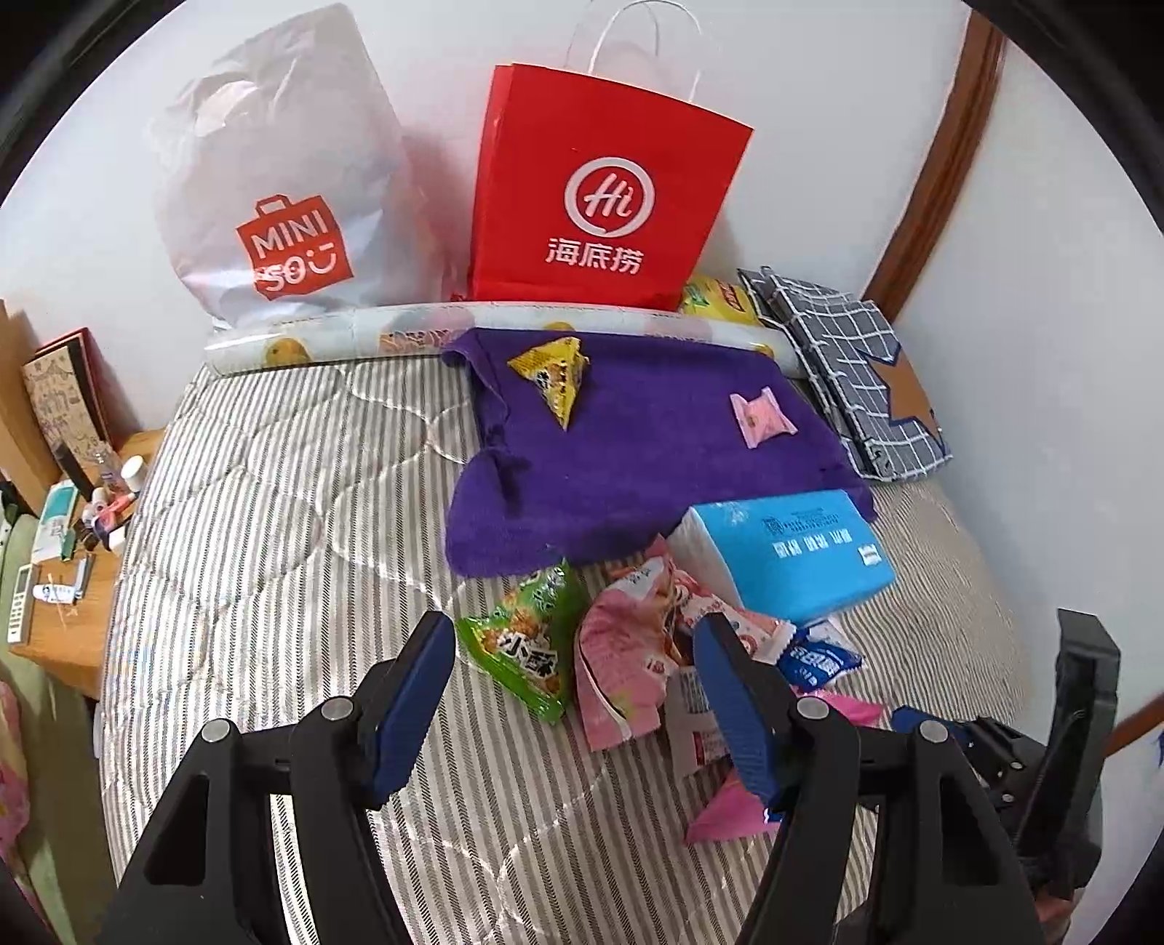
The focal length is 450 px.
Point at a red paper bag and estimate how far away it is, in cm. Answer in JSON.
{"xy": [604, 182], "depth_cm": 32.6}
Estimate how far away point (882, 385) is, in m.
0.500
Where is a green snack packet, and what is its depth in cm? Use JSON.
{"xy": [523, 644], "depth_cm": 21.0}
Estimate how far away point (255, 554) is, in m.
0.232
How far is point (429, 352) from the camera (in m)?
0.369
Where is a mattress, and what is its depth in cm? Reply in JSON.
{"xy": [284, 559], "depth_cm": 23.6}
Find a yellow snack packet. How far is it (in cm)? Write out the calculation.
Pixel: (555, 366)
Edge pixels: (541, 391), (583, 356)
Apparent size = √((583 − 541)² + (391 − 356)²) = 55 px
Physical size ≈ 4.3 cm
Depth = focal length × physical size ÷ apparent size = 450 × 4.3 ÷ 55 = 35.2 cm
